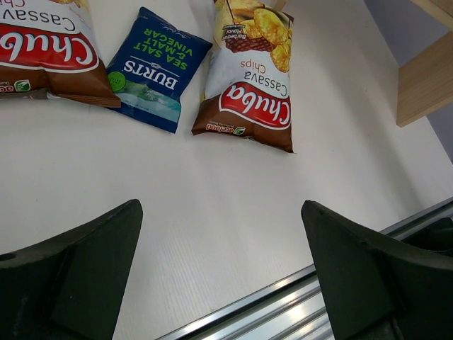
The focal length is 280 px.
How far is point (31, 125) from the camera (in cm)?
34.9
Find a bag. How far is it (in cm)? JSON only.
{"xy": [158, 59], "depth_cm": 41.6}
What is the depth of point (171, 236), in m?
0.368
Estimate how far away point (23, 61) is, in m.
0.308
